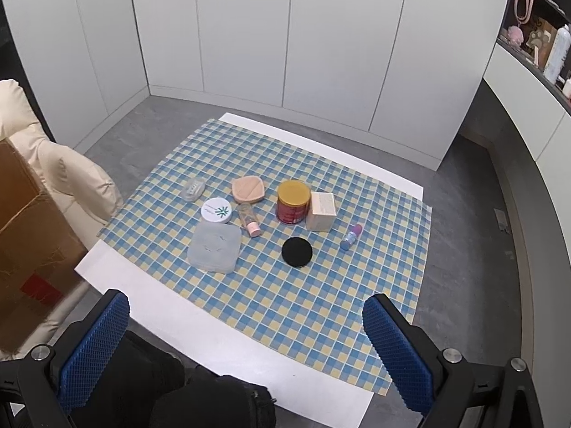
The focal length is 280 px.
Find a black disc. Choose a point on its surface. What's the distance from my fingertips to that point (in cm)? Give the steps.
Where the fingertips would meet: pixel (246, 290), depth ≈ 12.9 cm
Black disc: pixel (297, 251), depth ≈ 46.3 cm
Forward = object depth - fingertip depth = 46.3 - 12.9 = 33.4 cm
Right of the fingertips ≈ 8.8 cm
Down from the fingertips ≈ 2.9 cm
Total distance = sqrt(forward^2 + right^2 + down^2) = sqrt(33.4^2 + 8.8^2 + 2.9^2) = 34.7 cm
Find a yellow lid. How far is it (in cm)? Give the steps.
Pixel: (294, 194)
Edges: (277, 193), (310, 193)
Span in the image = 310 - 277 = 33 px
Real span ≈ 5.7 cm
Depth = focal length * real span / span in the image = 280 * 5.7 / 33 = 48.4 cm
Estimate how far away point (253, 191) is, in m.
0.53
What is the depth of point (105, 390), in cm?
27.3
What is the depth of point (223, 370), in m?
0.35
